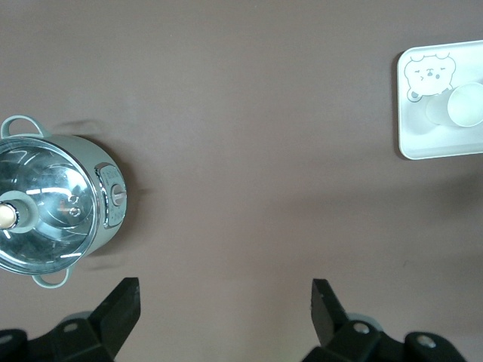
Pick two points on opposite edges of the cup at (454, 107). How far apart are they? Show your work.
Real span ≈ 6.6 cm
Edge pixels: (454, 88), (454, 126)
Span in the image = 126 - 88 = 38 px
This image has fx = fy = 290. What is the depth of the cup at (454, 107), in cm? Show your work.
Distance from the camera = focal length · real span / span in the image = 290 · 6.6 / 38 = 50.4 cm
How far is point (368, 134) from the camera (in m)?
0.606
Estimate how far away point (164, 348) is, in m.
0.681
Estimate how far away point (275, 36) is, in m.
0.579
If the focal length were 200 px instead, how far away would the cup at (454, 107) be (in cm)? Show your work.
Distance from the camera = focal length · real span / span in the image = 200 · 6.6 / 38 = 34.7 cm
